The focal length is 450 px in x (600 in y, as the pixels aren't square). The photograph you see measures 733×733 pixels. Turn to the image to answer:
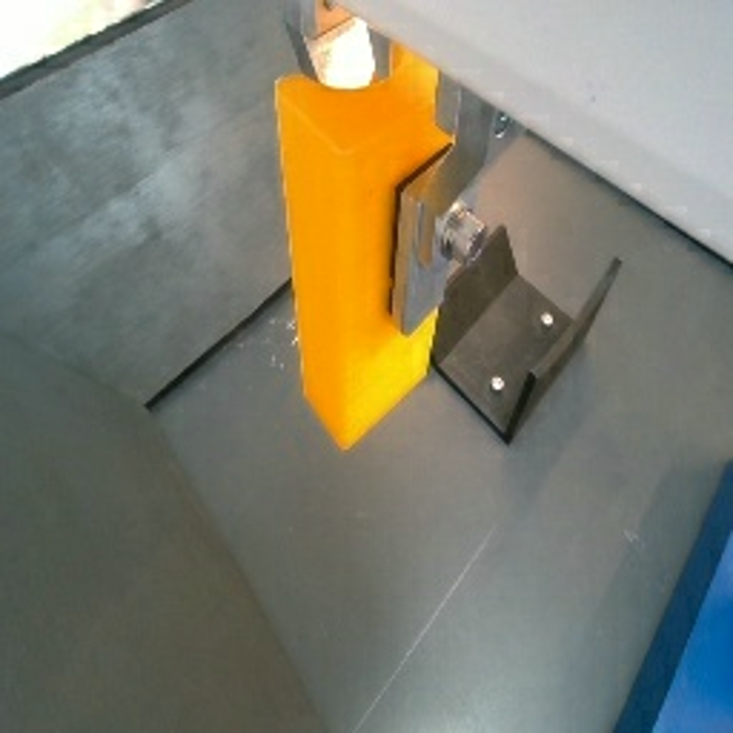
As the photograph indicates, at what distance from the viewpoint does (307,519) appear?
0.342m

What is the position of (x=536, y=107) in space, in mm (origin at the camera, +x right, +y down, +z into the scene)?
(28, -31, 70)

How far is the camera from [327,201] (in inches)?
4.49

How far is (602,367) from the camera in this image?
398mm

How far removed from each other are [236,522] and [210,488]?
1.25 inches

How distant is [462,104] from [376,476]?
0.913ft

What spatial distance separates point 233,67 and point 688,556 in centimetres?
47.8

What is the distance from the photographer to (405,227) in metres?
0.119

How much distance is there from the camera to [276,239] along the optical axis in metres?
0.426

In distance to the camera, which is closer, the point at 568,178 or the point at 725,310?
the point at 725,310

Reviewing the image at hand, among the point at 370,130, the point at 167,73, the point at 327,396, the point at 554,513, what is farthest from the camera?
the point at 167,73

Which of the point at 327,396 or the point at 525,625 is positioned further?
the point at 525,625

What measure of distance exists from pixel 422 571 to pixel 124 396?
260 millimetres

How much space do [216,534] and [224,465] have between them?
0.045 meters

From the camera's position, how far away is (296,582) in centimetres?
32.2

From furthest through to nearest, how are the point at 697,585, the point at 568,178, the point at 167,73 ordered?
the point at 568,178
the point at 167,73
the point at 697,585

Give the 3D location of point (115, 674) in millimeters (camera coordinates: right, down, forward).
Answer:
(-121, 114, 221)

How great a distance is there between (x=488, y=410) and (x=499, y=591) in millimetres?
108

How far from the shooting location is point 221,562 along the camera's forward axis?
314 millimetres

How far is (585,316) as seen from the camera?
34.8 centimetres

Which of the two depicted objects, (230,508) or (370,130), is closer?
(370,130)

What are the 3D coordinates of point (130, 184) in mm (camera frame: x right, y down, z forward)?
(-189, -115, 369)

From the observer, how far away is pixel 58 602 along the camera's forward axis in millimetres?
227
